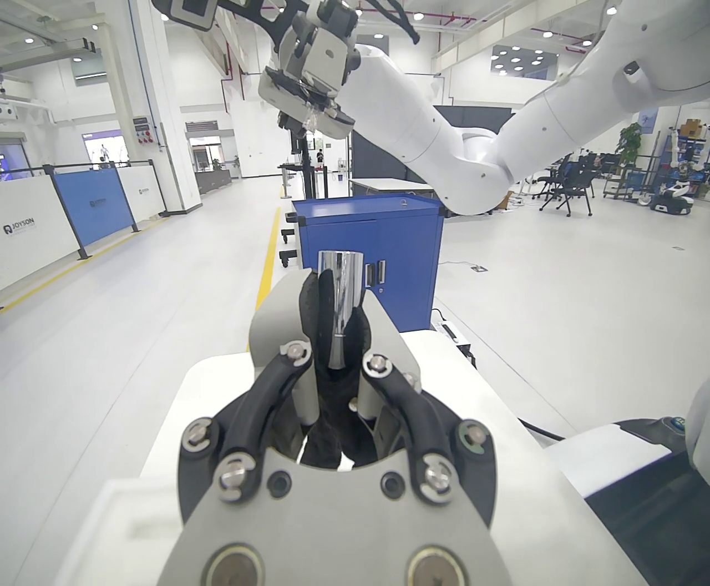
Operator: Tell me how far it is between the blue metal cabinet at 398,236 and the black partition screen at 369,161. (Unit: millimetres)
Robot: 3352 millimeters
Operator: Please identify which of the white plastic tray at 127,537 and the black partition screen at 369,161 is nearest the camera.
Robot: the white plastic tray
